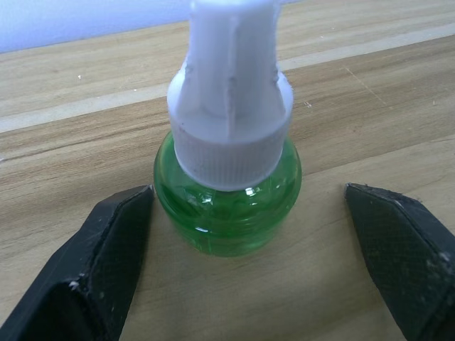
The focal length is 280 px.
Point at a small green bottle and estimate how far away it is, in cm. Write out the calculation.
Location: (228, 170)
Edge pixels: (171, 128), (288, 128)
Size in pixels = 288 − 171 = 117 px
Real size ≈ 2.6 cm
Depth = focal length × real size ÷ size in pixels = 280 × 2.6 ÷ 117 = 6.2 cm
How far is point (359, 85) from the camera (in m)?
0.14
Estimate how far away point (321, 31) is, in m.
0.17
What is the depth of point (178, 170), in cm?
7.7
